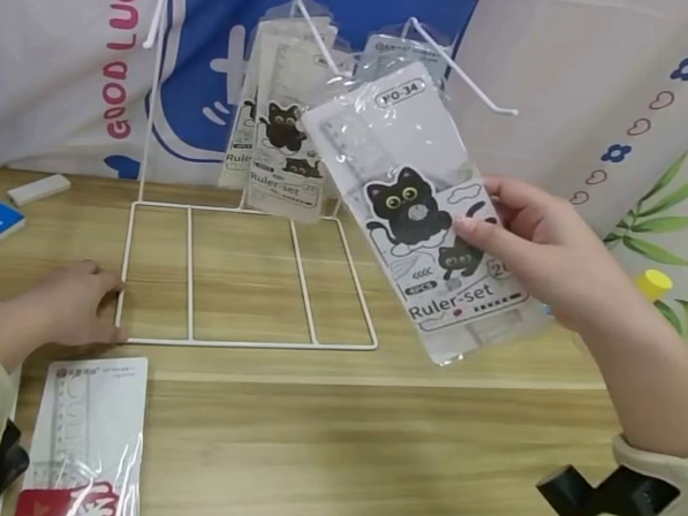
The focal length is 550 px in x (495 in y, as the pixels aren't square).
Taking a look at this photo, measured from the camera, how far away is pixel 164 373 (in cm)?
48.0

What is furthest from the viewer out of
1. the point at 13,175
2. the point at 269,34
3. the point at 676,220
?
the point at 676,220

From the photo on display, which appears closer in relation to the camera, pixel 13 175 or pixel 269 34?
pixel 269 34

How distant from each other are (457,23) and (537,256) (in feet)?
1.082

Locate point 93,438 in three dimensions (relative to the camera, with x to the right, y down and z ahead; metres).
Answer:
(-0.190, 0.153, 0.418)

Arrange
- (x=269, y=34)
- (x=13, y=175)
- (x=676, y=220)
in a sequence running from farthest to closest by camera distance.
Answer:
(x=676, y=220) > (x=13, y=175) > (x=269, y=34)

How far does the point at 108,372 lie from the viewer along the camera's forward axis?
1.488 feet

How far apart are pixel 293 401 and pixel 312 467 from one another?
6.2cm

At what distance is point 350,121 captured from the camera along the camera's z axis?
33.5 centimetres

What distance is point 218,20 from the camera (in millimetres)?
506

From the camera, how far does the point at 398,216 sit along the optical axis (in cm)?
35.7

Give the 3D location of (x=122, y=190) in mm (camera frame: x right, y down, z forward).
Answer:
(-259, -87, 620)

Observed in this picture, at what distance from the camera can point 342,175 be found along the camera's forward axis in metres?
0.348

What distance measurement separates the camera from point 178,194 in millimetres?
636

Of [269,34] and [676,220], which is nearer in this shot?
[269,34]

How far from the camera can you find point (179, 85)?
56.8 cm

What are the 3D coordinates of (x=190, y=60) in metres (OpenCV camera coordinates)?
(-0.157, -0.225, 0.535)

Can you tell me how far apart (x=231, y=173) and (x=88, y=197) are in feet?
0.565

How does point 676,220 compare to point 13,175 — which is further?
point 676,220

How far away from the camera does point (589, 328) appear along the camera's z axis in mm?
334

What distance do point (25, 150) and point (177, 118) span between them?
0.586ft

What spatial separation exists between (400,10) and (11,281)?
1.546ft

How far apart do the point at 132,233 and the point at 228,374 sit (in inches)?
8.17
